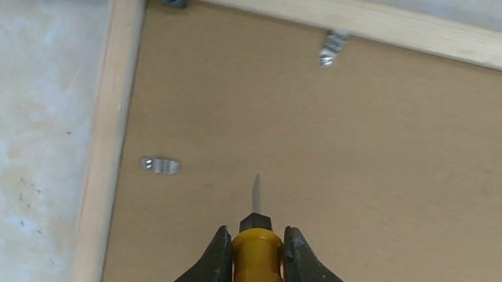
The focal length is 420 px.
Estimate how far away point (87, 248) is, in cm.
24.7
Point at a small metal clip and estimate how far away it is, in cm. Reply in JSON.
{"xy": [161, 165], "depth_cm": 23.1}
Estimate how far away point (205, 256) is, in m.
0.117
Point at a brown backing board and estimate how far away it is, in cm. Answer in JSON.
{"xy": [466, 180], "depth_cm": 21.8}
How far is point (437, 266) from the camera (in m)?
0.228
